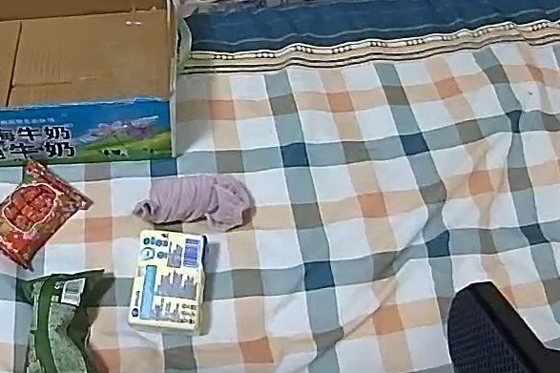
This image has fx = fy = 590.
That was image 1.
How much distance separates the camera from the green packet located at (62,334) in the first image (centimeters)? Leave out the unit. 48.5
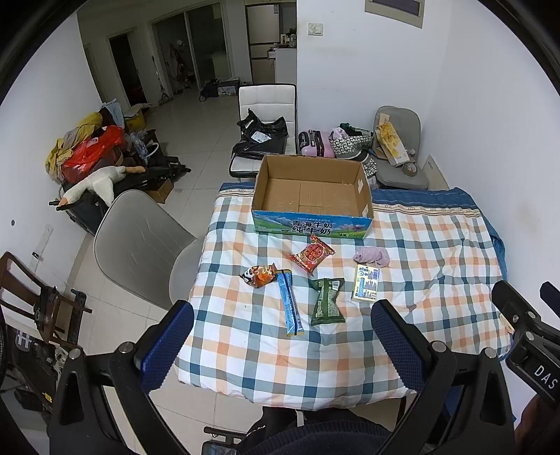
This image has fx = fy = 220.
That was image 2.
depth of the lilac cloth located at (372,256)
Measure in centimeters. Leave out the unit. 58.5
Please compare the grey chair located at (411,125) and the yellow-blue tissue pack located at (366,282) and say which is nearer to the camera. yellow-blue tissue pack
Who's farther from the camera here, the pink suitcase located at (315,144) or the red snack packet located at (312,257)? pink suitcase
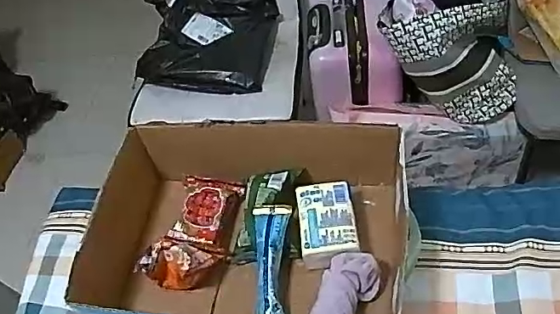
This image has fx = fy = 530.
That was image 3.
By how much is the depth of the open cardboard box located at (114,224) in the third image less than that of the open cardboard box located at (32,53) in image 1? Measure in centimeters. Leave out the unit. 15.2
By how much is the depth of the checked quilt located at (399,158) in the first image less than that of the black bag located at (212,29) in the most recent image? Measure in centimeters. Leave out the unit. 68.9
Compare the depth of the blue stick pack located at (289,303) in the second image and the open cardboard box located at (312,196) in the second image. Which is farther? open cardboard box
